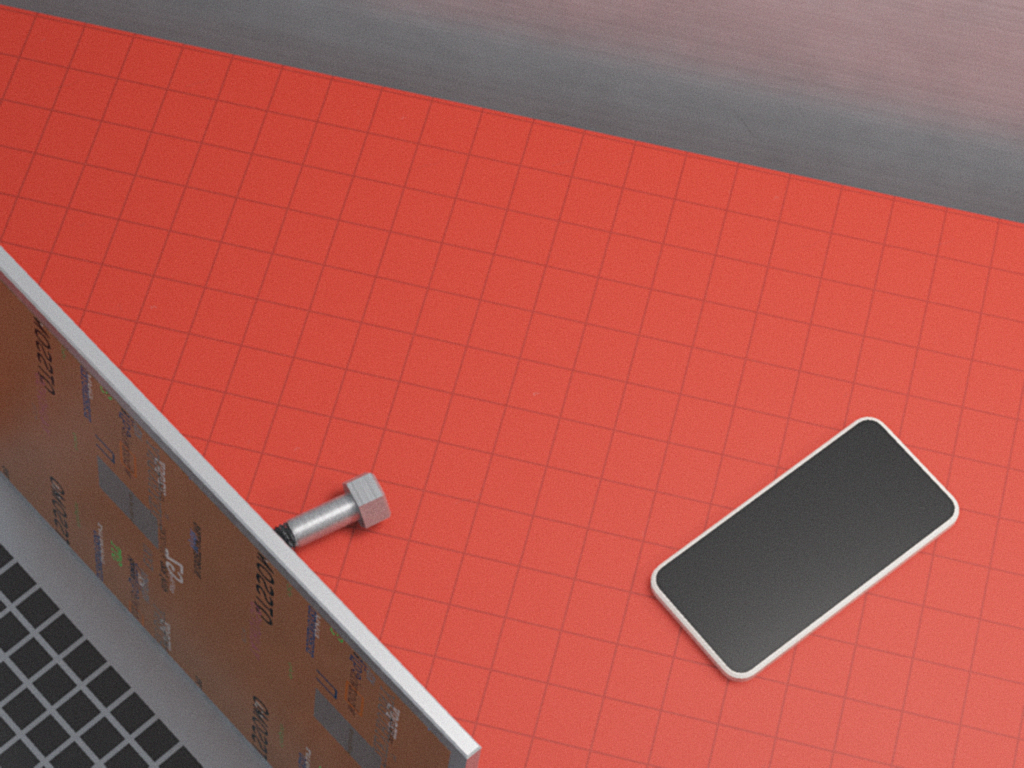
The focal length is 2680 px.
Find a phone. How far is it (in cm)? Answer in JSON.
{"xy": [803, 548], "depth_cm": 136.9}
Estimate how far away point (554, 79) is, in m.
1.542
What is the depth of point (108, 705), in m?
1.325
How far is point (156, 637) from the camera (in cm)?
132.9
